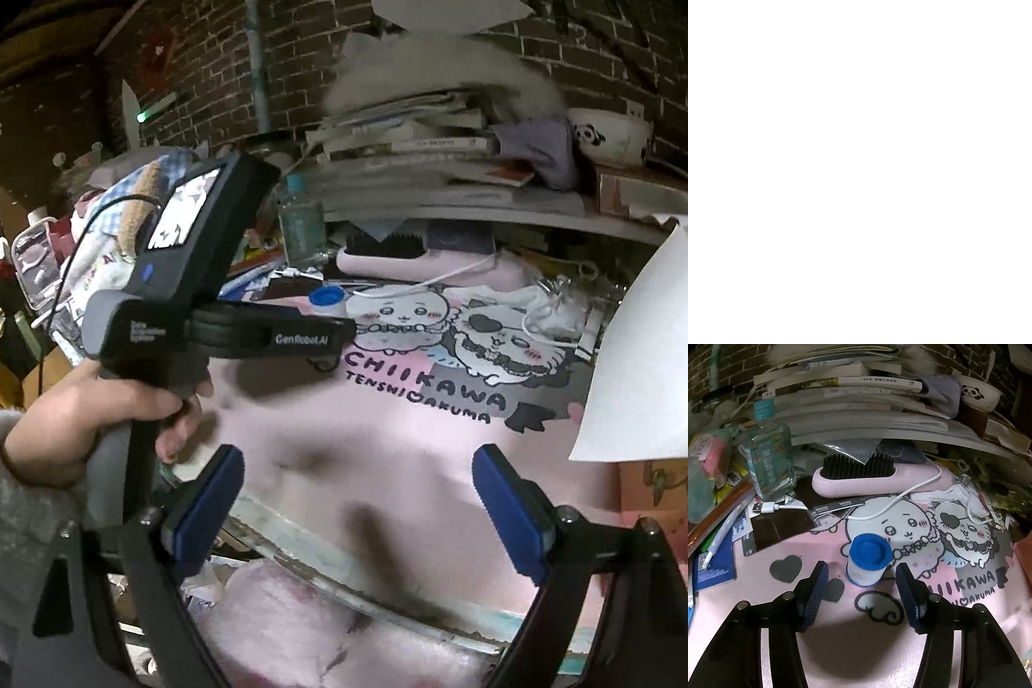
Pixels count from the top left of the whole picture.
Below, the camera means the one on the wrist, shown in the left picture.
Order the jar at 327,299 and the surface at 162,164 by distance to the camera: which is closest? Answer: the jar at 327,299
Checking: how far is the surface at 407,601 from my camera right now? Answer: about 112 millimetres
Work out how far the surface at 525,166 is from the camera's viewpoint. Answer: about 303 millimetres
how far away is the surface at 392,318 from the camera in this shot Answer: about 283 millimetres
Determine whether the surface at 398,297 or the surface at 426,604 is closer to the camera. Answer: the surface at 426,604
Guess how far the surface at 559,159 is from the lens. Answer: about 257 millimetres
